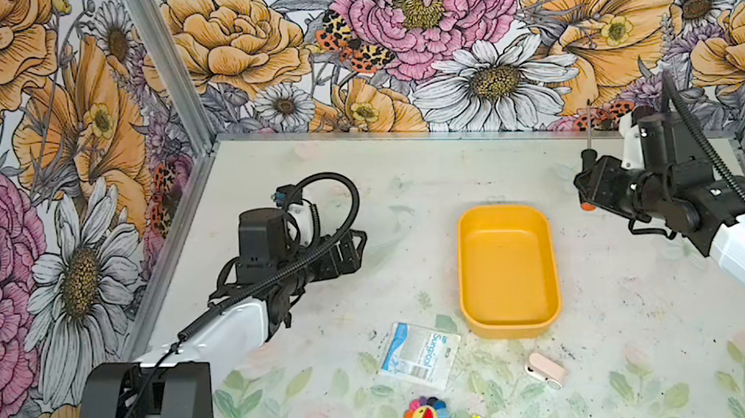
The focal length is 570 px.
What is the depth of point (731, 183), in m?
0.590
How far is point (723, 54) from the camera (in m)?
1.132
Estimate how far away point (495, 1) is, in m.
1.037
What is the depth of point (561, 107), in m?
1.220
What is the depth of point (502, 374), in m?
0.904
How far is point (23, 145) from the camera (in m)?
0.749
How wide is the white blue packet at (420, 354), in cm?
10.9
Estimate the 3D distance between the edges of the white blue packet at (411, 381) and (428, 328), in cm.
8.7
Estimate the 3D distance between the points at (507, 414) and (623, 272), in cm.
33.5
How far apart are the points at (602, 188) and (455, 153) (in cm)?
52.3
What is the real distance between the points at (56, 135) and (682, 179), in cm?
83.8
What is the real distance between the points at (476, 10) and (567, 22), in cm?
17.3
